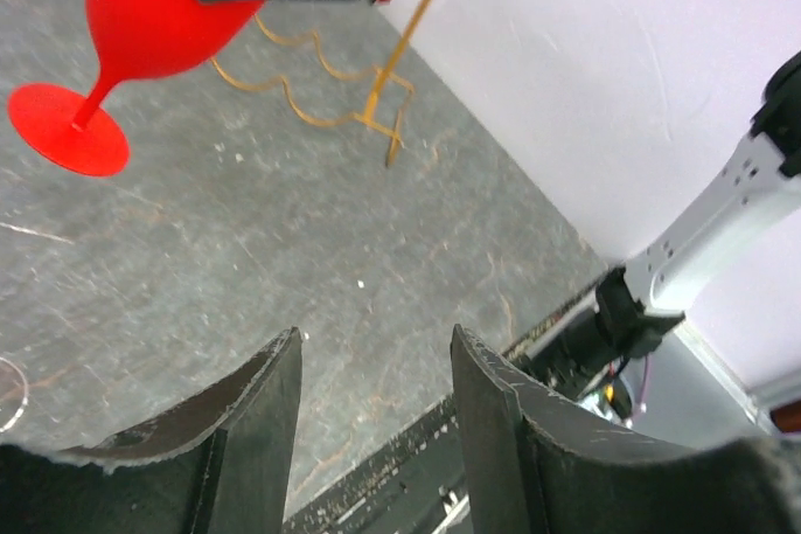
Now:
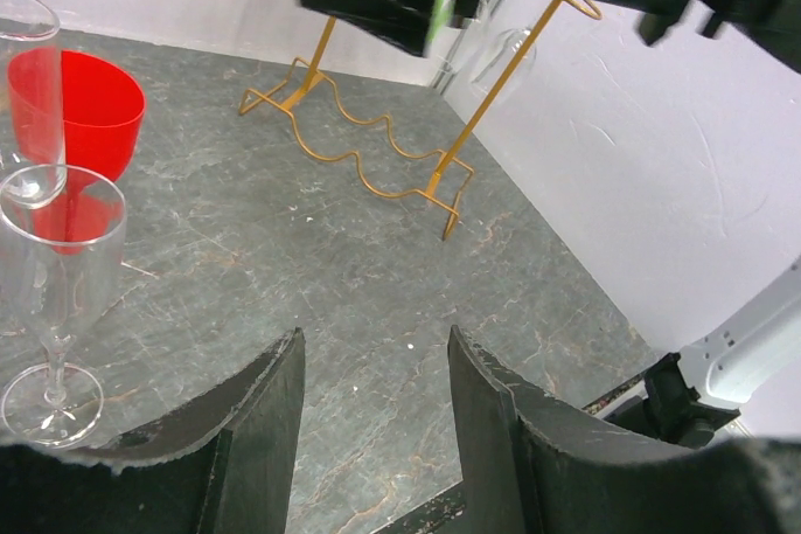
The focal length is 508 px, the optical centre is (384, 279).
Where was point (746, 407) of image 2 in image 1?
[691, 310]
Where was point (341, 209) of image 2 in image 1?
[273, 143]
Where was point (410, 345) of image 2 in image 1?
[360, 283]
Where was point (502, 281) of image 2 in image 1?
[451, 204]
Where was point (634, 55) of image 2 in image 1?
out of view
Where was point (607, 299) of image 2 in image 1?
[556, 212]
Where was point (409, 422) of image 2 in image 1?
[366, 363]
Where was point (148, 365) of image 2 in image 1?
[75, 341]
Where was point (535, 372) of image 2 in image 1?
[489, 295]
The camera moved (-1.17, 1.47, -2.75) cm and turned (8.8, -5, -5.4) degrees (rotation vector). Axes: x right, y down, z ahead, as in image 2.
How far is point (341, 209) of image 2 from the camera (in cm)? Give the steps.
In image 1: (273, 143)
Lens distortion: small
With the camera's turn undone = (273, 143) rotated by (-8.8, 5, 5.4) degrees = (330, 218)
Shift in x = 330 - 341 = -11 px
Pixels from centre = 330 - 384 = -54 px
Depth = (focal length * move right - pixels from centre * move ahead) / shift = (508 * (-1.17) - (-54) * (-2.75)) / (-11) = (-594.36 - 148.5) / (-11) = -742.86 / (-11) = 67.5 cm
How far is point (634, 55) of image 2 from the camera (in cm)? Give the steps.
In image 1: out of view, so can't triangulate
Estimated depth: about 83.3 cm
